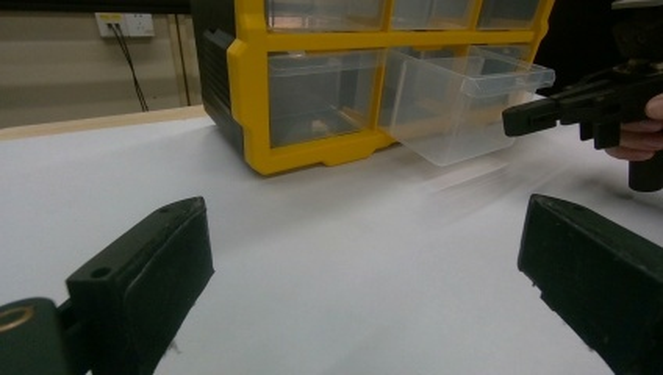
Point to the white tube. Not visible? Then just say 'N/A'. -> N/A
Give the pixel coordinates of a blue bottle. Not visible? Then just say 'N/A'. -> N/A
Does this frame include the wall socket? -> Yes
